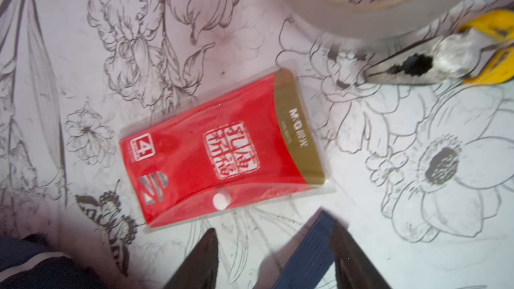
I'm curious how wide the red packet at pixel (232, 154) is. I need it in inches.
3.1 inches
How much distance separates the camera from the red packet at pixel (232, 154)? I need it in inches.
6.3 inches
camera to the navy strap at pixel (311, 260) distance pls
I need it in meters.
0.155 meters
